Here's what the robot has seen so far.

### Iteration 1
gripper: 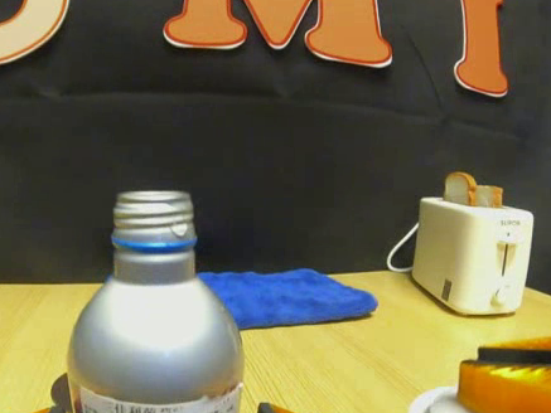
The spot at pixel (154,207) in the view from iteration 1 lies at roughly 11.4 cm from the camera.
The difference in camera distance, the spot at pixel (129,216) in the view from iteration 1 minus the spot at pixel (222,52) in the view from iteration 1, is -41.9 cm.

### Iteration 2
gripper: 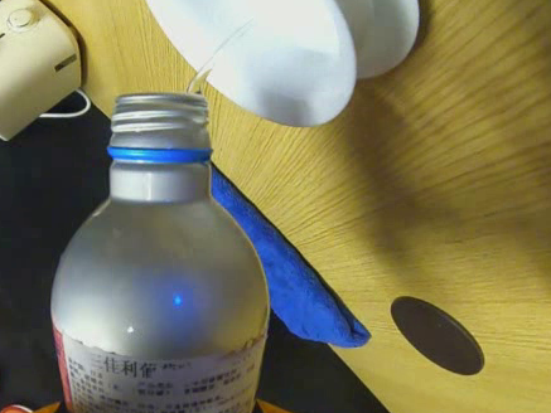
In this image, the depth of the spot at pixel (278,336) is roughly 53.2 cm.
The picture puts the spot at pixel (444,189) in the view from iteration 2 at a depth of 19.9 cm.
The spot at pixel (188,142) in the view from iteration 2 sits 9.2 cm from the camera.
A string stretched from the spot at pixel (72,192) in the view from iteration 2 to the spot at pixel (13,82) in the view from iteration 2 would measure 19.7 cm.
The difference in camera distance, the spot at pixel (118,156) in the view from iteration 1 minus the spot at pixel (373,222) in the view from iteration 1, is -15.1 cm.
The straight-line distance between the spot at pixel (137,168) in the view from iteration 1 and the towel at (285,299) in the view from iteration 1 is 27.9 cm.
